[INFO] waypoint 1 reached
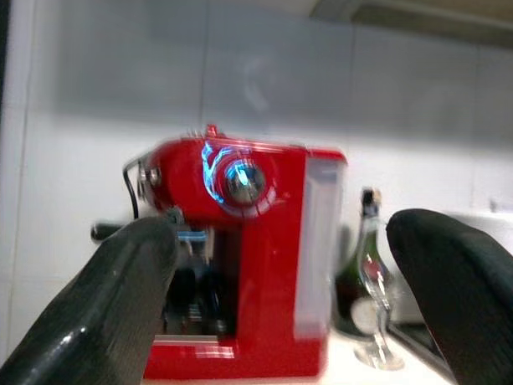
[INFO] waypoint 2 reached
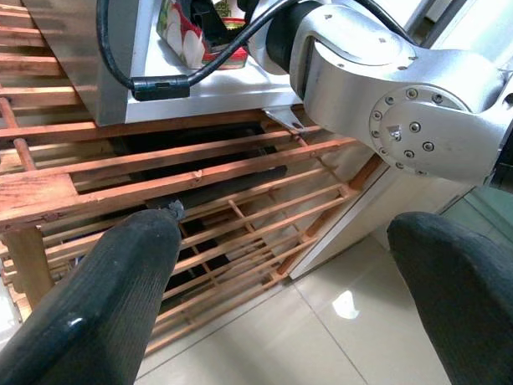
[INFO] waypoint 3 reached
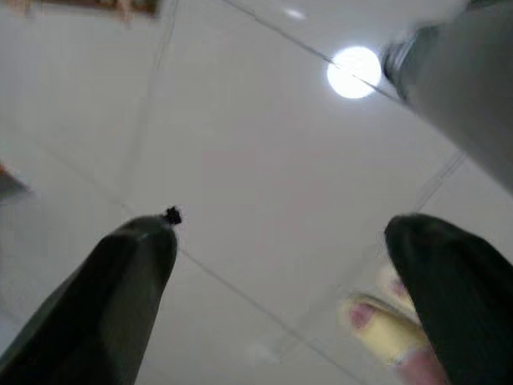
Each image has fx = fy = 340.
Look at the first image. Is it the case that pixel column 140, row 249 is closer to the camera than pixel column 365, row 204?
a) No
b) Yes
b)

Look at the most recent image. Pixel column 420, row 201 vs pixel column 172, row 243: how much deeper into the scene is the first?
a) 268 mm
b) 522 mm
b)

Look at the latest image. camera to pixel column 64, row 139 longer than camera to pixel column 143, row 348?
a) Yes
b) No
a)

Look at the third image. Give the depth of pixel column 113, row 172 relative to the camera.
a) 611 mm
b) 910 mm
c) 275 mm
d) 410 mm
b)

